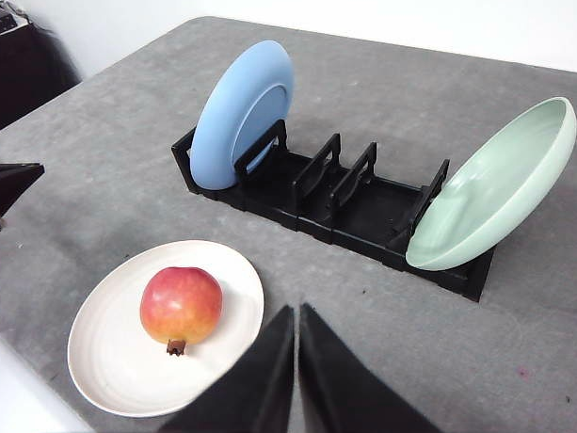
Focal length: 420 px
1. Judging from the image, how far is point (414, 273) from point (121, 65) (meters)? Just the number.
0.790
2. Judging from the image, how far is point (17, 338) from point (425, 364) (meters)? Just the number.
0.434
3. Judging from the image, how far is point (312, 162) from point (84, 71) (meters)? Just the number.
1.402
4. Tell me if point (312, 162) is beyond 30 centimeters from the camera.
yes
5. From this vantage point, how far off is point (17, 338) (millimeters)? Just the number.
476
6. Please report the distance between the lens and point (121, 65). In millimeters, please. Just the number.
933
